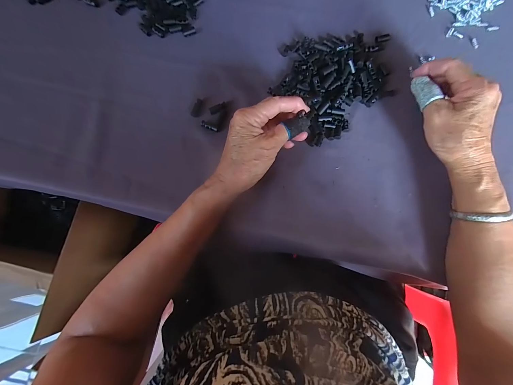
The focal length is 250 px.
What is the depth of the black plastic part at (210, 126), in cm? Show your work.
Opposite edges: (200, 122), (218, 131)
Physical size ≈ 2.7 cm
Size in the image = sqrt((218 - 200)^2 + (131 - 122)^2) = 20 px
Depth = focal length * physical size / size in the image = 250 * 2.7 / 20 = 33.8 cm
